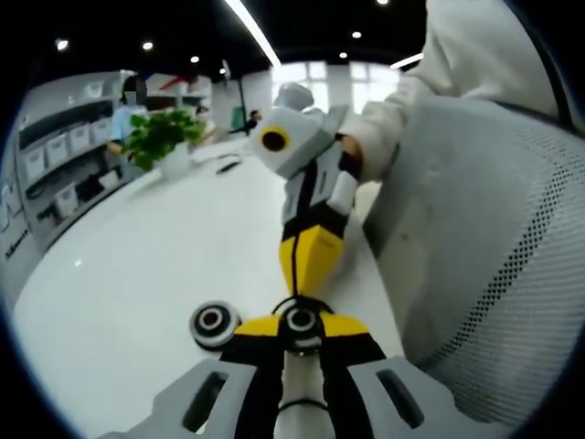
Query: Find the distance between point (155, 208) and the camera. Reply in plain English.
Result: Somewhere near 38.5 centimeters.
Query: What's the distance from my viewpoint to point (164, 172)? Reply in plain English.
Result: 62.6 centimeters or so.
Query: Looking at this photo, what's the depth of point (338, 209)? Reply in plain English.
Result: I'd say 13.9 centimeters.
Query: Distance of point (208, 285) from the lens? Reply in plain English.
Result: Maybe 17.8 centimeters.
